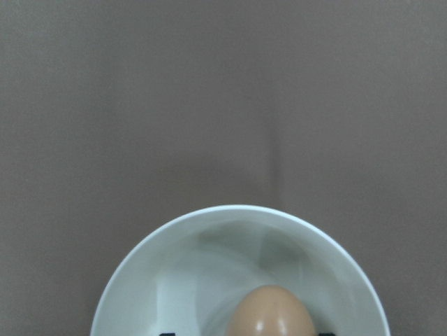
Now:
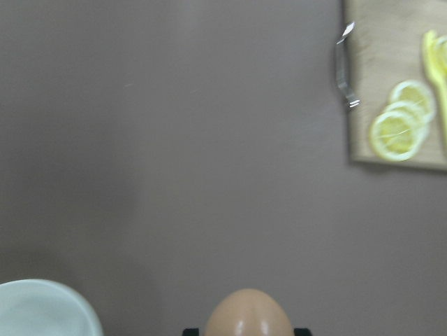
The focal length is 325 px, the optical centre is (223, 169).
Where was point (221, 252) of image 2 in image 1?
out of view
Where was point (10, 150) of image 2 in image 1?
[134, 11]
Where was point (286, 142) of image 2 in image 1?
out of view
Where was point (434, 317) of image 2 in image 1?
out of view
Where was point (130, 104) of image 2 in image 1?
out of view
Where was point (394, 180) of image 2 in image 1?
out of view
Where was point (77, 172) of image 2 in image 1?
[244, 33]
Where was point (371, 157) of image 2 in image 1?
out of view
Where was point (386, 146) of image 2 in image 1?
out of view
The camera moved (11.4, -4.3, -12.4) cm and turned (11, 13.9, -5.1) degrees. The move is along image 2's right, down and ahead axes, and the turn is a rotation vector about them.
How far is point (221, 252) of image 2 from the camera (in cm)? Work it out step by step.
Match in image 1: out of view, so can't triangulate
Depth by eye ≈ 32.3 cm
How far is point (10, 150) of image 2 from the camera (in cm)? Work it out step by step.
Match in image 1: (134, 11)
Lens distortion: small
Corrected for the turn = (134, 11) rotated by (-11, -13.9, 5.1) degrees = (65, 61)
Parallax in y = 61 − 150 = -89 px
Pixels from centre = 61 − 169 = -108 px
Depth = (focal length × move down − pixels from centre × move ahead) ÷ parallax = (325 × (-4.3) − (-108) × (-12.4)) ÷ (-89) = (-1397.5 − 1339.2) ÷ (-89) = -2736.7 ÷ (-89) = 30.7 cm
